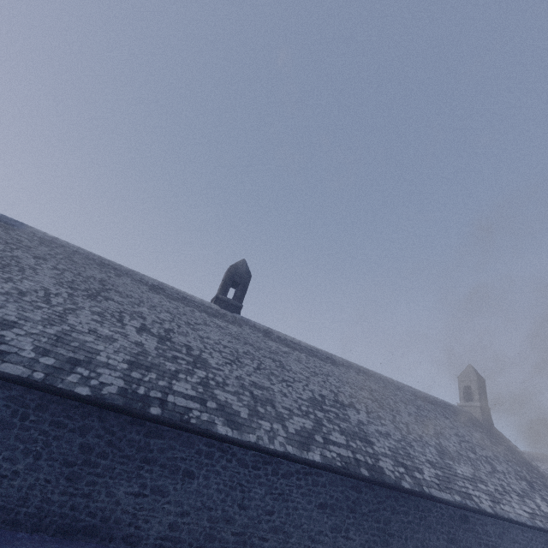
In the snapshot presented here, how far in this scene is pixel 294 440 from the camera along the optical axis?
989 cm

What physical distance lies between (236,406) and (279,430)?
5.85 ft

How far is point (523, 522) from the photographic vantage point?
12.4 meters

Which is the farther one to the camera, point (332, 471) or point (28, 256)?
point (28, 256)

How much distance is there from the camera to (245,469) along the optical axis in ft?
28.2

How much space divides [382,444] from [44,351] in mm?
13515

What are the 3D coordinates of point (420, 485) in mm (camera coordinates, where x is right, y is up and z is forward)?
(5954, -8592, 11109)

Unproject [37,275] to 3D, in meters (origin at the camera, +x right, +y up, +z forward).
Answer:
(-9.48, -0.05, 10.98)

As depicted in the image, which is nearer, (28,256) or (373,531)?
(373,531)

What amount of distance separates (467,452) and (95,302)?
69.4 ft

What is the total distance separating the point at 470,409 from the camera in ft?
75.0

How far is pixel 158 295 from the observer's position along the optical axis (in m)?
14.8

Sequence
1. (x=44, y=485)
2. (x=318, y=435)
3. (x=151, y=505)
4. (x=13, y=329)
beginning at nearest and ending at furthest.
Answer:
(x=44, y=485)
(x=151, y=505)
(x=13, y=329)
(x=318, y=435)

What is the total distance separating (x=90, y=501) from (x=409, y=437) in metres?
14.0

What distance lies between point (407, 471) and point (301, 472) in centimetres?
540

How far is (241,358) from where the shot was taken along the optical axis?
13.3m

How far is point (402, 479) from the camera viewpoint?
10914 millimetres

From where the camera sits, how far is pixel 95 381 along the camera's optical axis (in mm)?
8016

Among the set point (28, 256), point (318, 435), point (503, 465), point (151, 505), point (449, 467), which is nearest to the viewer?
point (151, 505)

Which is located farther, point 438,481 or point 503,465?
point 503,465

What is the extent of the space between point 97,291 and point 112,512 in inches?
325

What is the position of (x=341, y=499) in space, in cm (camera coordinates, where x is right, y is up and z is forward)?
(234, -784, 952)

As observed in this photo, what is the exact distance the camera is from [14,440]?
6.71 metres
